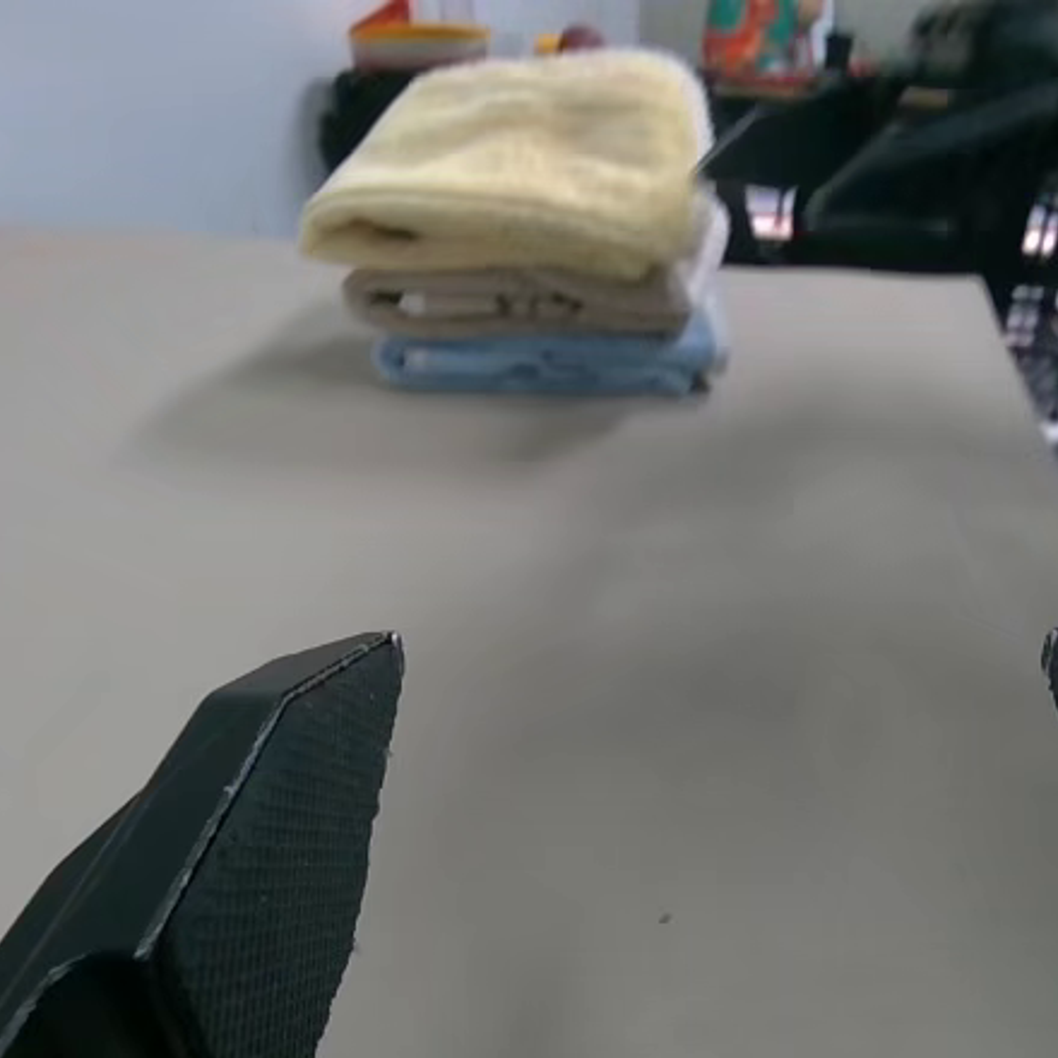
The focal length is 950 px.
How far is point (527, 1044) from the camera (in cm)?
17.5
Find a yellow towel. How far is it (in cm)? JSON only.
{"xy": [551, 162], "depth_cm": 41.0}
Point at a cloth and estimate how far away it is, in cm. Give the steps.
Position in the image: (568, 366)
Endpoints: (390, 381), (727, 347)
Size in the image = sqrt((727 - 390)^2 + (381 - 347)^2) = 339 px
True size ≈ 16.3 cm
Depth = focal length * true size / size in the image = 950 * 16.3 / 339 = 45.7 cm
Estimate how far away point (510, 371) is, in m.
0.458
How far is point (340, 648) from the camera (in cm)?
9.2
